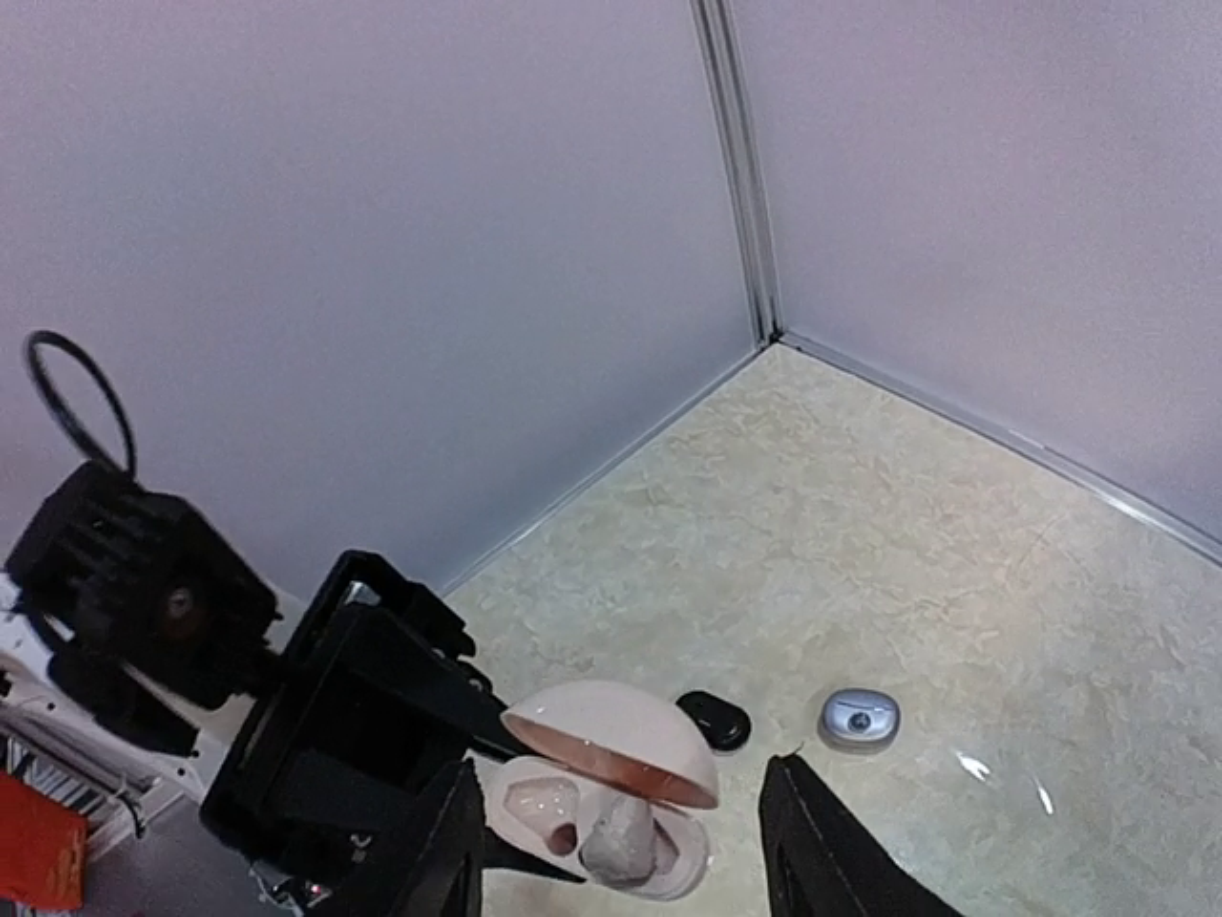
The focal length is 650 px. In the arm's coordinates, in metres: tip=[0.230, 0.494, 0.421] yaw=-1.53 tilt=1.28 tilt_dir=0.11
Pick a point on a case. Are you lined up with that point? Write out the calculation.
Case: at (608, 749)
Where the gripper would land if it went straight down: (654, 828)
Gap right in the picture ~ -0.006 m
Gap up in the picture ~ 0.012 m
Picture right, in the arm's axes = (cos(yaw), sin(yaw)) = (cos(-1.53), sin(-1.53)) = (0.041, -0.999)
Picture up, in the arm's axes = (-sin(yaw), cos(yaw)) = (0.999, 0.041)
Move = gap right * picture right + gap up * picture up = -0.006 * (0.041, -0.999) + 0.012 * (0.999, 0.041) = (0.012, 0.006) m
Target = tip + move = (0.230, 0.494) + (0.012, 0.006) = (0.242, 0.500) m
Length of the move = sqrt(0.012**2 + 0.006**2) = 0.013 m
Lined up (within 0.02 m)? 0.013 < 0.02, so yes
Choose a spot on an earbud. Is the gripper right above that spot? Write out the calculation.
Earbud: at (623, 841)
Where the gripper would land if it went straight down: (654, 828)
Gap right in the picture ~ -0.005 m
Gap up in the picture ~ -0.003 m
Picture right, in the arm's axes = (cos(yaw), sin(yaw)) = (cos(-1.53), sin(-1.53)) = (0.041, -0.999)
Picture up, in the arm's axes = (-sin(yaw), cos(yaw)) = (0.999, 0.041)
Move = gap right * picture right + gap up * picture up = -0.005 * (0.041, -0.999) + (-0.003) * (0.999, 0.041) = (-0.003, 0.005) m
Target = tip + move = (0.230, 0.494) + (-0.003, 0.005) = (0.227, 0.499) m
Length of the move = sqrt((-0.003)**2 + 0.005**2) = 0.006 m
Lined up (within 0.02 m)? 0.006 < 0.02, so yes
